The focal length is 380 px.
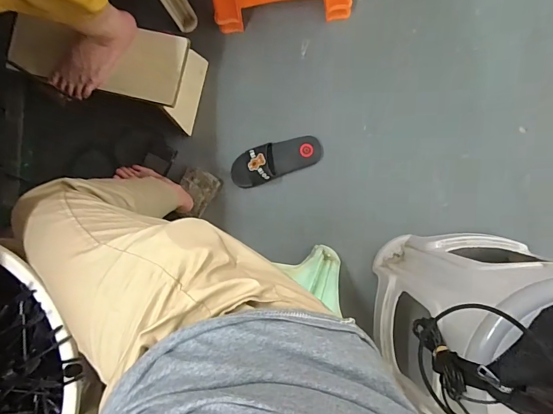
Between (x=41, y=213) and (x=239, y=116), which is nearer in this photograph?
(x=41, y=213)

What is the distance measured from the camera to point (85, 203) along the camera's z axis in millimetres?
503

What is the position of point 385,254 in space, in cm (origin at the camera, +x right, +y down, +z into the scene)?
(27.0, 11.9, 93.7)

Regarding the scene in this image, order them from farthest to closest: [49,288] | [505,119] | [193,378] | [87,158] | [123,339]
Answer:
[87,158] > [505,119] > [49,288] > [123,339] > [193,378]

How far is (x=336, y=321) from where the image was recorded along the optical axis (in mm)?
354

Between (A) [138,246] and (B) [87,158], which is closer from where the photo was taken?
(A) [138,246]

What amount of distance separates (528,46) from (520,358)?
81.8cm

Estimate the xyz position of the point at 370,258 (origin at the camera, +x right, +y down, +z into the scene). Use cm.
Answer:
(23.8, 13.1, 96.1)

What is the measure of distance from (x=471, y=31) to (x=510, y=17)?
0.093 meters

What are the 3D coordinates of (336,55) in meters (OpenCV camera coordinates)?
(0.154, -0.383, 0.996)

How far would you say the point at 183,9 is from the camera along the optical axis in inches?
39.18

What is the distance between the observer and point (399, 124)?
985 millimetres

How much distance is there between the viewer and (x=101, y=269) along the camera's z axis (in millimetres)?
402

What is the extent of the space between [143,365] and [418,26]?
1.026 metres

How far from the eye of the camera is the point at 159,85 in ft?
2.796

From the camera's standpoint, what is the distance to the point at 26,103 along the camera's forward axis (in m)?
0.897

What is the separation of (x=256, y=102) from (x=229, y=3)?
23.0 cm

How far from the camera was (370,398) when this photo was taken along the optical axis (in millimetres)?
266

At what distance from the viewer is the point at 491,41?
965mm

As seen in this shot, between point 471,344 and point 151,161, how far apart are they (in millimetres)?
810

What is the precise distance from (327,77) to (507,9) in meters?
0.474

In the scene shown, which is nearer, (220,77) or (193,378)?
(193,378)

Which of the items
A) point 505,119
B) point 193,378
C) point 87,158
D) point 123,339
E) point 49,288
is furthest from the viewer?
point 87,158
